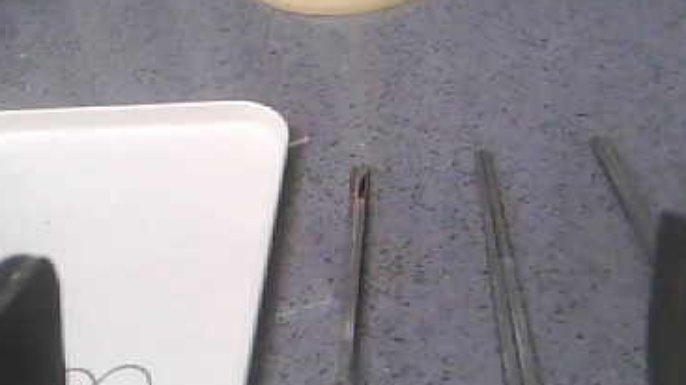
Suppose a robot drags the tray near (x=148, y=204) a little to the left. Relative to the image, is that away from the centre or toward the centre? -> away from the centre
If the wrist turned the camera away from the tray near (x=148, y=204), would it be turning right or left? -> right
